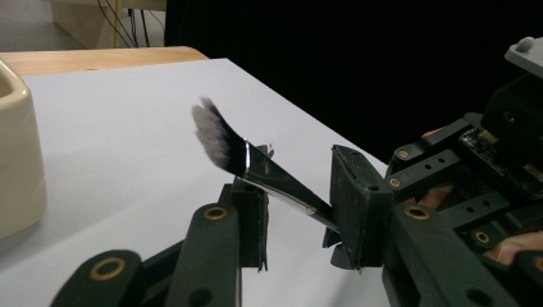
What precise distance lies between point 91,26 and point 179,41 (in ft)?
1.769

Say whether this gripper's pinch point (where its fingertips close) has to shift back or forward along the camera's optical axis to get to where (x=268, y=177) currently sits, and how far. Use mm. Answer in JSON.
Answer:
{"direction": "back", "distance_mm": 35}

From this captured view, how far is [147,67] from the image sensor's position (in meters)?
0.440

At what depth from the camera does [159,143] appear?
315 mm

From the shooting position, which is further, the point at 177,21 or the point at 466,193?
the point at 177,21

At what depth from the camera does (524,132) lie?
136mm

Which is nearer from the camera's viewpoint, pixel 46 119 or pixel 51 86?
pixel 46 119

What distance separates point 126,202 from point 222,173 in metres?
0.105

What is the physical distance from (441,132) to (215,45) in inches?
54.35

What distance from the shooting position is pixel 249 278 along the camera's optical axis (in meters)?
0.230

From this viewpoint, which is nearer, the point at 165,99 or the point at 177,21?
the point at 165,99

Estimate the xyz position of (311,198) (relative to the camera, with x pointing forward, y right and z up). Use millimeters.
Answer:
(89, 13, -15)

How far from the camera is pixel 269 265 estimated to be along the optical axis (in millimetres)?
246

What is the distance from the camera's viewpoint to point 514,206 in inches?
5.53

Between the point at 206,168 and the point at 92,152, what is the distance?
112 millimetres

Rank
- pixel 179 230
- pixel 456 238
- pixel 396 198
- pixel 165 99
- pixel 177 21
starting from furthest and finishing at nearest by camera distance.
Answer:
1. pixel 177 21
2. pixel 165 99
3. pixel 179 230
4. pixel 396 198
5. pixel 456 238

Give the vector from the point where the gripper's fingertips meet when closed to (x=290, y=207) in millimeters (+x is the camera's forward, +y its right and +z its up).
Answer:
(198, 11, -55)

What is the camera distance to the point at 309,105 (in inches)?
44.79

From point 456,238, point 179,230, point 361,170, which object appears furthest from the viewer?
point 179,230

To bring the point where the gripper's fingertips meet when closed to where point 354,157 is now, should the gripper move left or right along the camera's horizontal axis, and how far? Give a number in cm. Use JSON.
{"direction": "right", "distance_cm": 1.9}

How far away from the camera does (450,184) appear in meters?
0.175

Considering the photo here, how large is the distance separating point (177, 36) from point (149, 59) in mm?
1028

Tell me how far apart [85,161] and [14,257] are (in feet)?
0.323

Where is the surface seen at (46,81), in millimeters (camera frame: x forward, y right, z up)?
(326, -265, 85)

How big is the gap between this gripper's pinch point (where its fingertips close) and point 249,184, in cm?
3.5

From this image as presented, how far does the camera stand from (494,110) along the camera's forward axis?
0.145 metres

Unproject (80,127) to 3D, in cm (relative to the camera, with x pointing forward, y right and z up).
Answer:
(28.9, -20.0, 2.7)
